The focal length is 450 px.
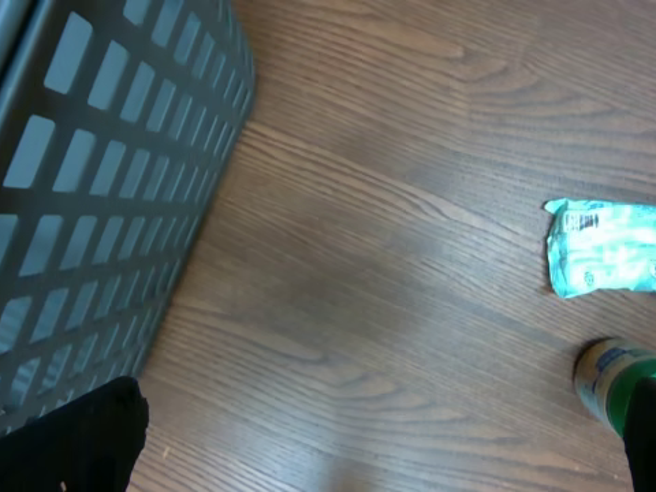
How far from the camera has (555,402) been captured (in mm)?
359

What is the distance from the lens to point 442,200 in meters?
0.369

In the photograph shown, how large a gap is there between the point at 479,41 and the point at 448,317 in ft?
0.765

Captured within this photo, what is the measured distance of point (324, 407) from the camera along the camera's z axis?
0.390 meters

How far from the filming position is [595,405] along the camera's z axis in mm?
312

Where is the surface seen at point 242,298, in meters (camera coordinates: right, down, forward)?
(-0.074, 0.046, 0.398)

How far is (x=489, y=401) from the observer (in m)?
0.368

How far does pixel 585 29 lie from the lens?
0.347 m

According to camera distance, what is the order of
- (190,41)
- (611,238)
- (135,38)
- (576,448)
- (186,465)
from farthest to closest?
(186,465)
(576,448)
(611,238)
(190,41)
(135,38)

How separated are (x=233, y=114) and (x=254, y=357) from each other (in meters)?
0.206

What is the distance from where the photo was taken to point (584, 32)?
0.347 metres

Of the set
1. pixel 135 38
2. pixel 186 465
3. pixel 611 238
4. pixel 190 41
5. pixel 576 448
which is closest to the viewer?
pixel 135 38

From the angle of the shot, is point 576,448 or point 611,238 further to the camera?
point 576,448

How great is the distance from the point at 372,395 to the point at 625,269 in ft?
0.750

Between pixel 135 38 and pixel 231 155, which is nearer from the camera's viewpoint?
pixel 135 38

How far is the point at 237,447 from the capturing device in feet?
1.326

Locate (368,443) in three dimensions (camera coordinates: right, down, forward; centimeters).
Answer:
(3.6, 17.3, 38.5)

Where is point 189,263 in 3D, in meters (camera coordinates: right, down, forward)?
(-0.122, 0.015, 0.405)

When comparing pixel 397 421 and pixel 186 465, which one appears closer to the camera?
pixel 397 421

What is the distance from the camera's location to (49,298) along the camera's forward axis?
0.206 metres

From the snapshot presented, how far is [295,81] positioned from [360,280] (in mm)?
180

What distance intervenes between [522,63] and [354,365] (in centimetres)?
29.2

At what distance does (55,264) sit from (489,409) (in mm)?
333
